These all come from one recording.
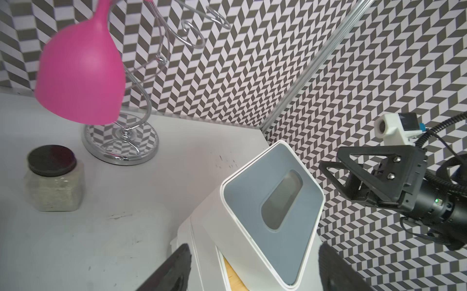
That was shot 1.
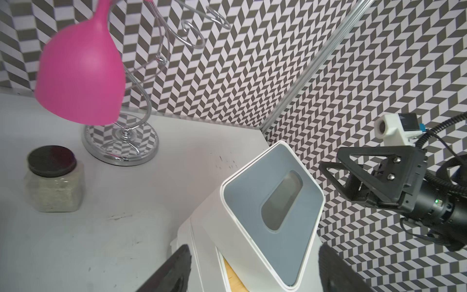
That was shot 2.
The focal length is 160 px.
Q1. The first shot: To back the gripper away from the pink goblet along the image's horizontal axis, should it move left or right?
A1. right

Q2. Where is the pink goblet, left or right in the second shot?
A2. left

